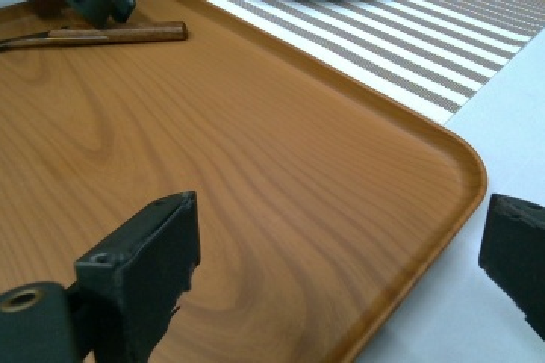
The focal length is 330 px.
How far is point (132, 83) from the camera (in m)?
0.229
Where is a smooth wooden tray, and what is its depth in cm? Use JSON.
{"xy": [339, 185], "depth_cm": 17.3}
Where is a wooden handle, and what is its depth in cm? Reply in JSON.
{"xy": [165, 31], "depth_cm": 26.0}
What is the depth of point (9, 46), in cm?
25.6
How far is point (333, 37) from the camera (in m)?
0.276
